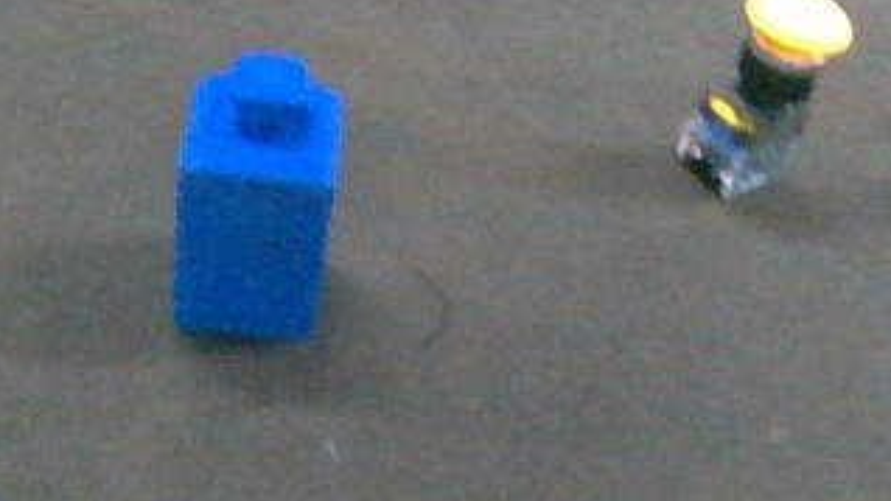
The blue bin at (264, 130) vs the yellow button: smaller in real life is the yellow button.
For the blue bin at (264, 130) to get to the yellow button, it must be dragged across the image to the right.
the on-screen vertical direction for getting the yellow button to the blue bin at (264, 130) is down
